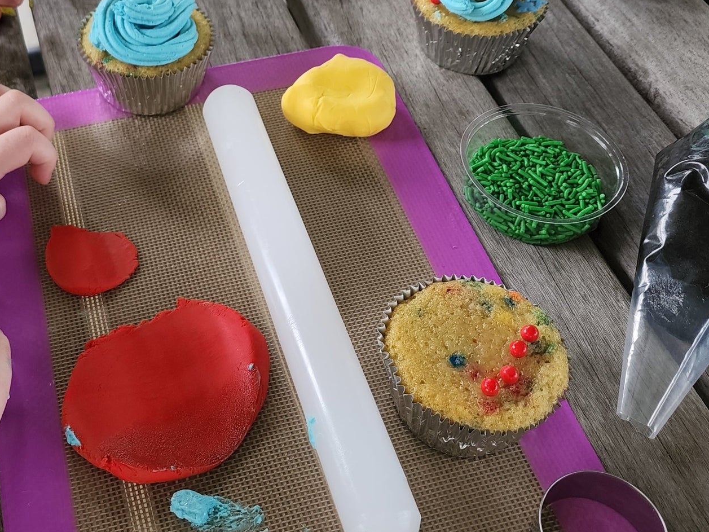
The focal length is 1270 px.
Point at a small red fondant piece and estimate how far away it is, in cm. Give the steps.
Location: (168, 391)
Edges: (76, 438), (265, 341)
Apparent size = √((265 - 76)² + (438 - 341)²) = 212 px
Real size ≈ 8.4 cm
Distance from the camera = focal length × real size / apparent size = 1270 × 8.4 / 212 = 50.3 cm
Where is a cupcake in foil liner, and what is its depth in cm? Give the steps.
Location: (427, 417)
Edges: (388, 305), (476, 458)
Apparent size = √((476 - 388)² + (458 - 305)²) = 177 px
Real size ≈ 6.8 cm
Distance from the camera = focal length × real size / apparent size = 1270 × 6.8 / 177 = 48.8 cm
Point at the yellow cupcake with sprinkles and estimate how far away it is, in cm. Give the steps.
Location: (472, 363)
Edges: (384, 315), (551, 411)
Apparent size = √((551 - 384)² + (411 - 315)²) = 193 px
Real size ≈ 7.4 cm
Distance from the camera = focal length × real size / apparent size = 1270 × 7.4 / 193 = 48.7 cm
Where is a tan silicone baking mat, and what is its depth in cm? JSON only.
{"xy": [276, 451], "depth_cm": 49.1}
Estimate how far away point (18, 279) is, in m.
0.541
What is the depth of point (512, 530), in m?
0.476
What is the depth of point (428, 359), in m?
0.487
